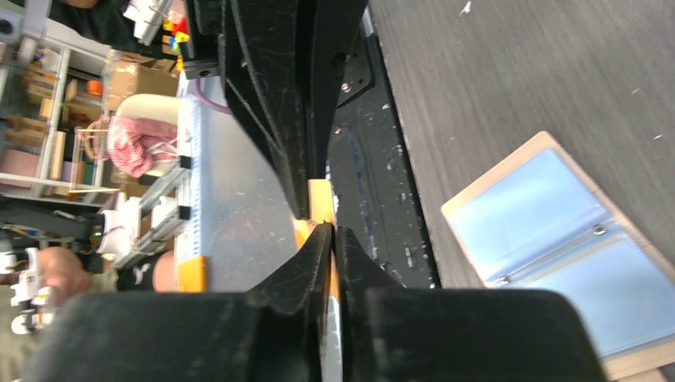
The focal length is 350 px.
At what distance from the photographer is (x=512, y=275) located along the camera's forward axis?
0.835 ft

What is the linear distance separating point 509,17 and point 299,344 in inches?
13.21

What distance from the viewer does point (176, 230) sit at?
740mm

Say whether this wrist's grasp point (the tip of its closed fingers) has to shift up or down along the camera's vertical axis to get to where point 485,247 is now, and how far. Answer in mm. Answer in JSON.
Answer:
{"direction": "down", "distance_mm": 27}

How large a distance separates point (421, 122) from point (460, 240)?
12.4 cm

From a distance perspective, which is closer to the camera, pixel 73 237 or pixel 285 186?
pixel 285 186

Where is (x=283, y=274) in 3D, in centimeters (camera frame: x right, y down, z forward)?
(-1.4, 2.1, 8.9)

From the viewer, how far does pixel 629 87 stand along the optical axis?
22.9cm

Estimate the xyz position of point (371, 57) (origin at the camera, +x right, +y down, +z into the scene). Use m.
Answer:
(0.037, -0.158, 0.404)

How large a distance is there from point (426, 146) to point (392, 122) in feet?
0.180

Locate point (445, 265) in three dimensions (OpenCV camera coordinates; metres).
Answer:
(0.093, 0.064, 0.301)

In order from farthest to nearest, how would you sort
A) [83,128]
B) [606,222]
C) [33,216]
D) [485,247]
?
[83,128], [33,216], [485,247], [606,222]

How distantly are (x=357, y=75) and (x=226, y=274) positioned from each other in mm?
378

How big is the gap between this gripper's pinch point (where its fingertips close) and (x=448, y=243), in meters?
0.184

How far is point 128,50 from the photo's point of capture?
1.368 meters

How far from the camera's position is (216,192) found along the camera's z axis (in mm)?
636

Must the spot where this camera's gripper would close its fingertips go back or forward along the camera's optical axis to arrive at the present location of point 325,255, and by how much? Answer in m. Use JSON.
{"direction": "back", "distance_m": 0.044}

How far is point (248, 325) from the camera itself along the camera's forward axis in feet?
0.107

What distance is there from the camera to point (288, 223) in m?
0.467

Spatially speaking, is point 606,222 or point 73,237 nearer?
point 606,222

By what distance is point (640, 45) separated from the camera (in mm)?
228

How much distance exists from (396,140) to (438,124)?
1.89 inches

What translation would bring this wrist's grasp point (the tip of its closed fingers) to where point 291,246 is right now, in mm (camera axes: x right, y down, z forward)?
(-60, 55, 306)

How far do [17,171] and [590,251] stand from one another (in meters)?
4.060

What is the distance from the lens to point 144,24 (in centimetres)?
116.6

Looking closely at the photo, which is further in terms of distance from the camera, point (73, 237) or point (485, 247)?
point (73, 237)

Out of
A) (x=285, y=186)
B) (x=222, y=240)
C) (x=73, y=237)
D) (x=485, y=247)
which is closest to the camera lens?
(x=285, y=186)
